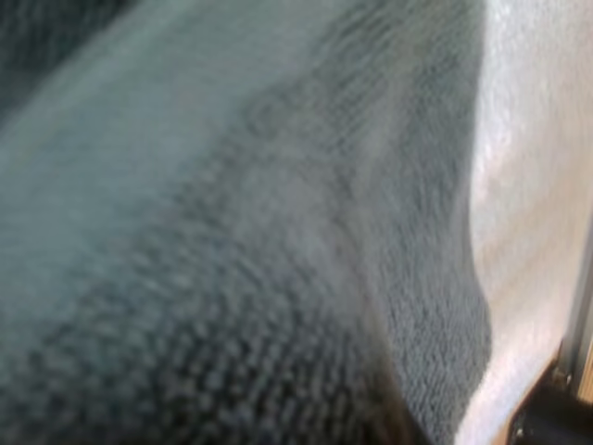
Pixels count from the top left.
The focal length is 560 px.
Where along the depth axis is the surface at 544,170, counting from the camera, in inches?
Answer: Around 9.3 in.
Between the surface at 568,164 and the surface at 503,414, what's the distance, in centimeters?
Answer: Straight line: 15.6 cm.
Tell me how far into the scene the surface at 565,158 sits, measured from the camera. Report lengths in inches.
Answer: 9.9 in, roughly.
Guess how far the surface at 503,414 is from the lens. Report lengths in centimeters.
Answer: Approximately 33.3 cm.
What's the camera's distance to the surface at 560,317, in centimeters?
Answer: The surface at 560,317 sits about 36.6 cm away.
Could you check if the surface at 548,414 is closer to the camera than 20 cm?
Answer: Nope
